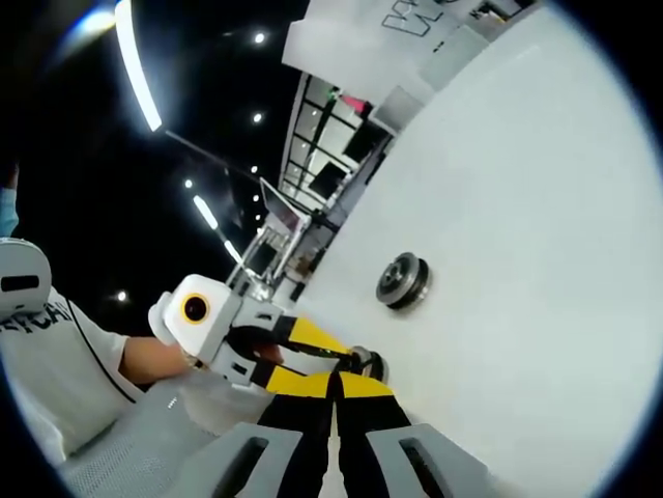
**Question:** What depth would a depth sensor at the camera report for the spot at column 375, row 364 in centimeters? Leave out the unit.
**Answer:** 12

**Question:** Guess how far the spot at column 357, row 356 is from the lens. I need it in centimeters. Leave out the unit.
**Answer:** 13

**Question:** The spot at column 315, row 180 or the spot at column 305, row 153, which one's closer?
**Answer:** spot at column 315, row 180

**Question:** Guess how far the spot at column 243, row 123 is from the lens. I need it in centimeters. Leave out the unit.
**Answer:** 268

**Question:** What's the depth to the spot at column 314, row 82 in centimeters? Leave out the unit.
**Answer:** 256

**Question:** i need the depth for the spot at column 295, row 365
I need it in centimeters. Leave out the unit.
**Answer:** 29

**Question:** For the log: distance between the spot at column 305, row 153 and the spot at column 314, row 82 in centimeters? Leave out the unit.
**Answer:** 165

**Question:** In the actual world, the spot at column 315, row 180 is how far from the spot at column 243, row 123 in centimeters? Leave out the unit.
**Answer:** 159

